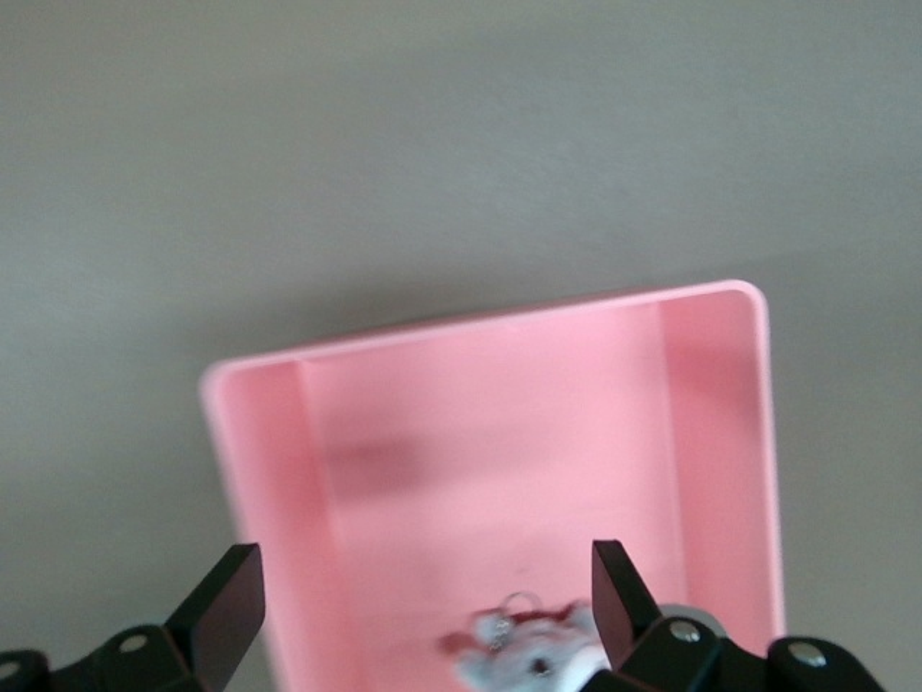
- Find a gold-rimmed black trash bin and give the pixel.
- I can't spot any gold-rimmed black trash bin.
